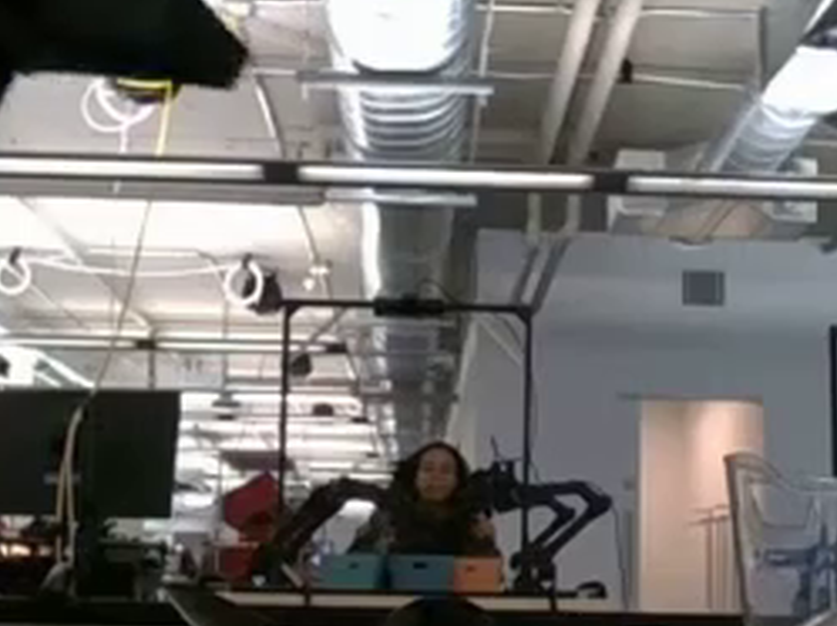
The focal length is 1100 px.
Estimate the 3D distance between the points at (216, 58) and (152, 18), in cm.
2.7
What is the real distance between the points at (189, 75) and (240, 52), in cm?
2.1
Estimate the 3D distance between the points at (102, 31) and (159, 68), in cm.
3.0
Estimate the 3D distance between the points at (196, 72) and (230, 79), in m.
0.013
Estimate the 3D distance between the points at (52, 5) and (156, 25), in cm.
3.7
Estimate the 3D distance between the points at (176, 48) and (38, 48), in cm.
4.9
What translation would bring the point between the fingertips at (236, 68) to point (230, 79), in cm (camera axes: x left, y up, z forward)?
0.3, -0.3, 0.1
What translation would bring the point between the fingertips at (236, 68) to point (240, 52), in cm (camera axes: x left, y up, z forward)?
-0.3, 0.3, -0.7
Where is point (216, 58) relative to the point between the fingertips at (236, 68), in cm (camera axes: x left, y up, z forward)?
0.5, -0.1, -1.3
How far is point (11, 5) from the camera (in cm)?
38.9
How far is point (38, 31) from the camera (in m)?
0.389
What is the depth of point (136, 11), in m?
0.376
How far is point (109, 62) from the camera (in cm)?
39.7
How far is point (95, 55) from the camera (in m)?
0.395
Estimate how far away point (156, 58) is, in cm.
40.2
